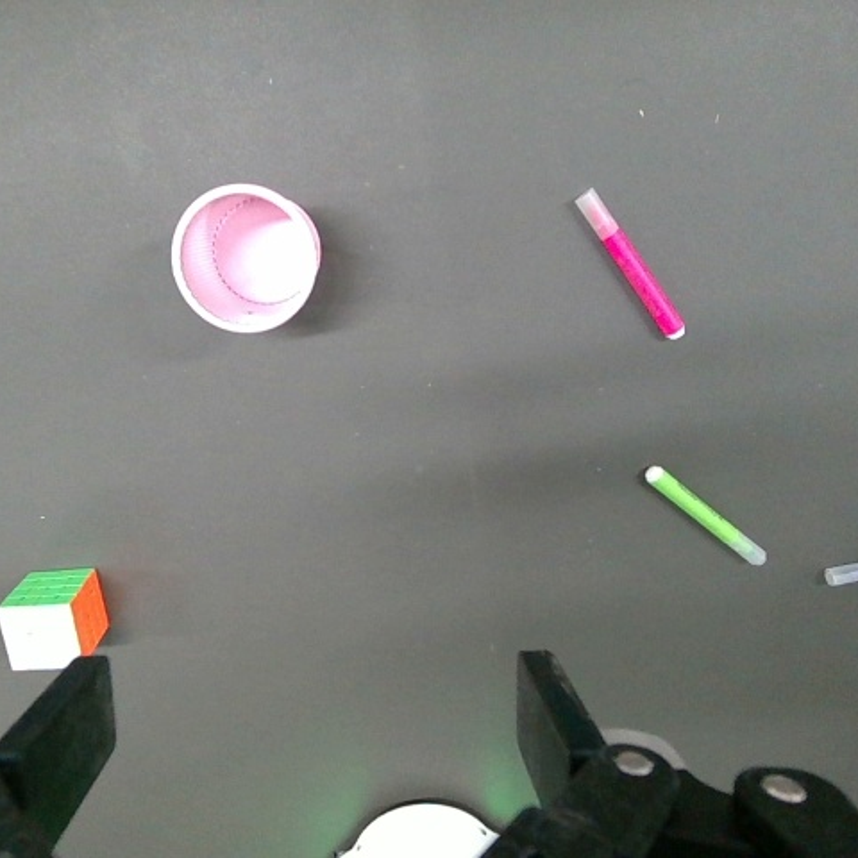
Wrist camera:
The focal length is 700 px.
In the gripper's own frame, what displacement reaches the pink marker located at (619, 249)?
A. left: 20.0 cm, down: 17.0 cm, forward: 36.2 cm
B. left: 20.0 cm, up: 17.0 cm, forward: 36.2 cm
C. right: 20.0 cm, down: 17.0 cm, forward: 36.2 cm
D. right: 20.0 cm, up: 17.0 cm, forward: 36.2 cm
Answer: D
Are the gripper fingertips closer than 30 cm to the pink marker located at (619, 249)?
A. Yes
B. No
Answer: B
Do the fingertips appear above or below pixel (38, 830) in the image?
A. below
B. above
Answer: B
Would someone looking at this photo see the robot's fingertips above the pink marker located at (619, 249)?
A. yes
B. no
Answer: B
